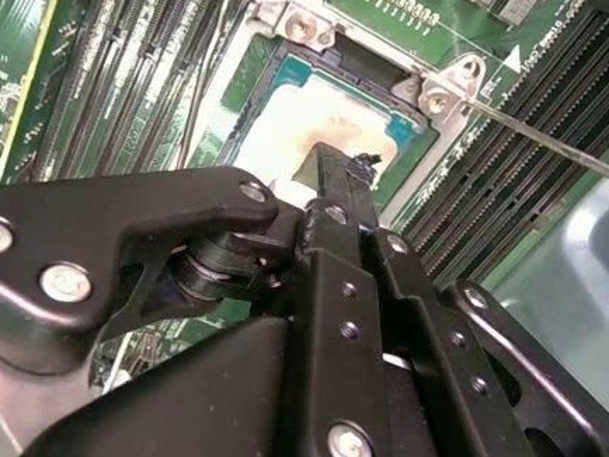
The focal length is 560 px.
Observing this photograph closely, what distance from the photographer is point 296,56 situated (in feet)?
0.511

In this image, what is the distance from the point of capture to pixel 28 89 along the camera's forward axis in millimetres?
131

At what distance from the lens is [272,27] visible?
6.08 inches

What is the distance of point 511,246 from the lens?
0.659ft

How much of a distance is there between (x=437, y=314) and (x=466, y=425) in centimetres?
2.6

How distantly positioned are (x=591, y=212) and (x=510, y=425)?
134mm

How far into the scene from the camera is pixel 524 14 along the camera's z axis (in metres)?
0.149

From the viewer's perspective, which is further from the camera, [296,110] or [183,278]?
[296,110]

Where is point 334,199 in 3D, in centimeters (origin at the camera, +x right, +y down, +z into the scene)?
(0.7, -0.7, 13.5)

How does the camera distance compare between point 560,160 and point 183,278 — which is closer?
point 183,278

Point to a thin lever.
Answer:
(570,154)

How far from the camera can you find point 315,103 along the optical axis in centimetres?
16.1

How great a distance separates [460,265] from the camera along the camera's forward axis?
206 millimetres

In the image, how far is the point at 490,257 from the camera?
0.204 m

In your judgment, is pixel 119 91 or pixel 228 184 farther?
pixel 119 91

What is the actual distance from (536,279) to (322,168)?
9.8cm

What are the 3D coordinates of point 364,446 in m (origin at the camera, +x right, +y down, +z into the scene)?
(0.007, 0.025, 0.064)

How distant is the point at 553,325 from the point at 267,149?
110 millimetres
